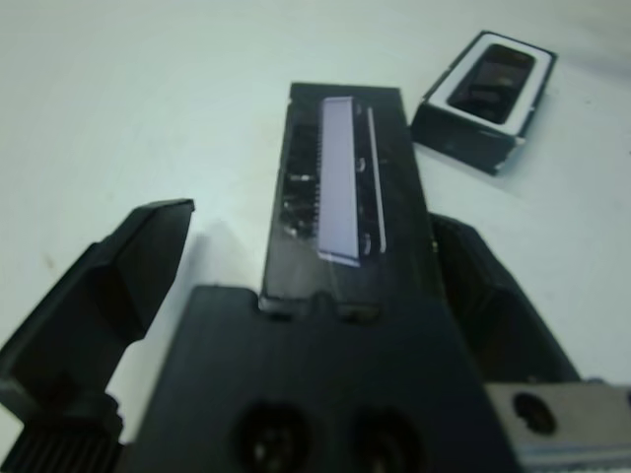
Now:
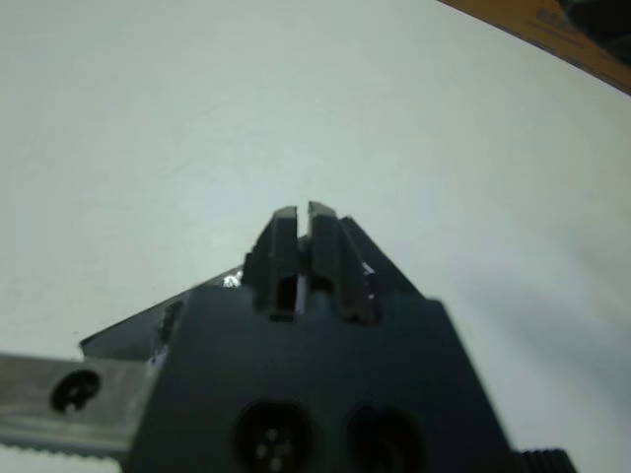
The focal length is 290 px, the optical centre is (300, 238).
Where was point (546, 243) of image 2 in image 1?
[579, 45]
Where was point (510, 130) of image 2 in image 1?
out of view
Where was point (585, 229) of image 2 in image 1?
[593, 35]
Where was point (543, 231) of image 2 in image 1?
[573, 39]
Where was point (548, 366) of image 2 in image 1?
[618, 98]
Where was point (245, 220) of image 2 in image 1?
[404, 72]
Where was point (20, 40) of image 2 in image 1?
[99, 15]
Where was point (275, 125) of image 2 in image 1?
[364, 18]
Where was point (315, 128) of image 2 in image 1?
[391, 14]
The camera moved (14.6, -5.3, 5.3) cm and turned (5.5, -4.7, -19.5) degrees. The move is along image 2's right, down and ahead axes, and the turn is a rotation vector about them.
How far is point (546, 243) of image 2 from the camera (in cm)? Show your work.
Same point in image 1: (579, 45)
Lens distortion: too large to triangulate
Depth ≈ 16.6 cm
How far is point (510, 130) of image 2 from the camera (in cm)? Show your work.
Same point in image 1: out of view, so can't triangulate
Depth ≈ 24.2 cm
